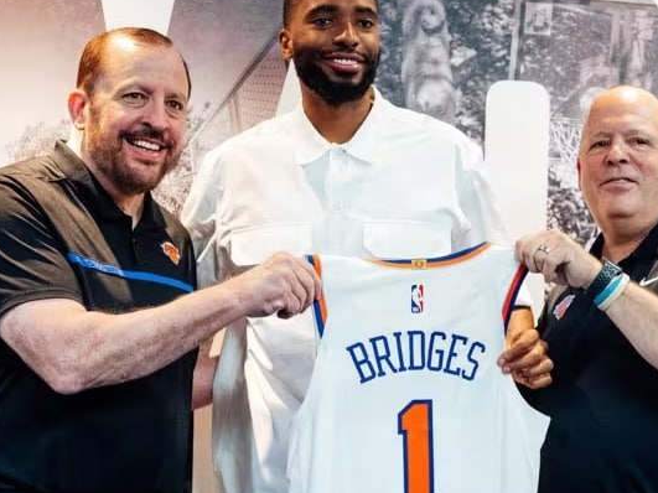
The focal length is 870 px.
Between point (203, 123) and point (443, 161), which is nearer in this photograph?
point (443, 161)

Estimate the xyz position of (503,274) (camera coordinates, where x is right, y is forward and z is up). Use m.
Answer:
(0.36, 1.84, -0.06)

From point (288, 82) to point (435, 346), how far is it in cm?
112

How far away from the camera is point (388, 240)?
6.93 feet

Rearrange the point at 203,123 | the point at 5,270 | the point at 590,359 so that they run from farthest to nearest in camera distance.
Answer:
1. the point at 203,123
2. the point at 590,359
3. the point at 5,270

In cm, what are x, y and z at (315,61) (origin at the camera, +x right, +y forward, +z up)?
(-3, 216, 46)

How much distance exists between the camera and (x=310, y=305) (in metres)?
1.75

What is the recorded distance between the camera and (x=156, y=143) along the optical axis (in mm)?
1910

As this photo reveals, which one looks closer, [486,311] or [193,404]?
[486,311]

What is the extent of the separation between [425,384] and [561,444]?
15.7 inches

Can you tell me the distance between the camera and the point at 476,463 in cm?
182

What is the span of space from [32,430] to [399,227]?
970 mm

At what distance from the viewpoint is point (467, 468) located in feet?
5.95

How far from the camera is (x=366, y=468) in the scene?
1791 millimetres

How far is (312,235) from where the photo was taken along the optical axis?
214 centimetres

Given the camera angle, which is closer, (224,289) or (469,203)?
(224,289)

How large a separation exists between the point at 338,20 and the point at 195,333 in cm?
95

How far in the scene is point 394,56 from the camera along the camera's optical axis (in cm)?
266

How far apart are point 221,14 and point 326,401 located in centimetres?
134

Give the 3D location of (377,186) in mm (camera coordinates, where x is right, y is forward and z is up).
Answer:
(119, 2163, 149)

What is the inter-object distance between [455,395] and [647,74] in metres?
1.45

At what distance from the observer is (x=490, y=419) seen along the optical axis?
1.83m

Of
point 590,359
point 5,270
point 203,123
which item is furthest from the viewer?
point 203,123
